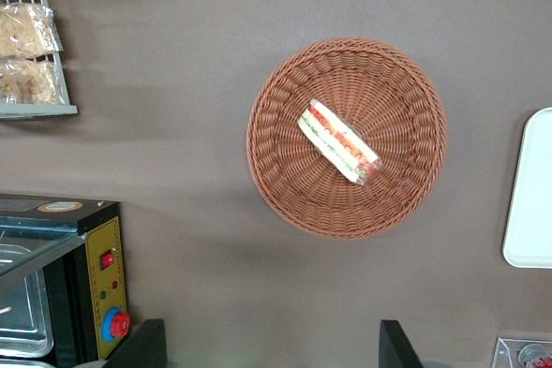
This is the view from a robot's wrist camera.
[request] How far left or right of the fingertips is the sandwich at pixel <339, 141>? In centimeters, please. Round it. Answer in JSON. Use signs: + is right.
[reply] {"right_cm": 7}
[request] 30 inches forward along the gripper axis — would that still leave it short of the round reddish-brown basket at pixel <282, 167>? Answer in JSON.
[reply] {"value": false}
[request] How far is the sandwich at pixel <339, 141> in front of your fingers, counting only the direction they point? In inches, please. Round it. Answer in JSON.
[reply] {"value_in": 14}
